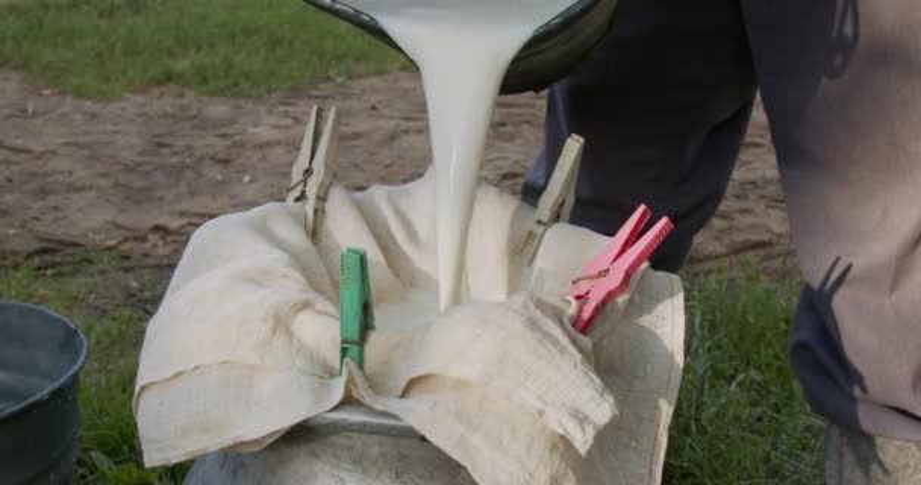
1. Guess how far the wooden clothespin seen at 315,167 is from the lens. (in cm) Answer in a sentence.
The wooden clothespin seen at 315,167 sits 130.2 cm from the camera.
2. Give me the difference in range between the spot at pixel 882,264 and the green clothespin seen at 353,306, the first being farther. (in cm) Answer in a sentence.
Taking the green clothespin seen at 353,306 as the reference, the spot at pixel 882,264 is farther away by 22.5 cm.
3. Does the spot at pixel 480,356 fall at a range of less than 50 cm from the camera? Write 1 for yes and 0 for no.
0
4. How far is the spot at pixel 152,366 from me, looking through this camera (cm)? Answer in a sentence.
The camera sees the spot at pixel 152,366 at a depth of 115.0 cm.
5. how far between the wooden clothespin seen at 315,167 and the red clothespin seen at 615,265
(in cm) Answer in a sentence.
The red clothespin seen at 615,265 lies at a distance from the wooden clothespin seen at 315,167 of about 21.2 cm.
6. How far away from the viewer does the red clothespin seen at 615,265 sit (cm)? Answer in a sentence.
The distance from the camera to the red clothespin seen at 615,265 is 118.7 cm.
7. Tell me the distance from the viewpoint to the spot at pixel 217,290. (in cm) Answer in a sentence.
Along the camera's viewing axis, the spot at pixel 217,290 is 117.1 cm out.
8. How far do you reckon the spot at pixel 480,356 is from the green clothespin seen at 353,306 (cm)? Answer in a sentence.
A string stretched from the spot at pixel 480,356 to the green clothespin seen at 353,306 would measure 7.9 cm.
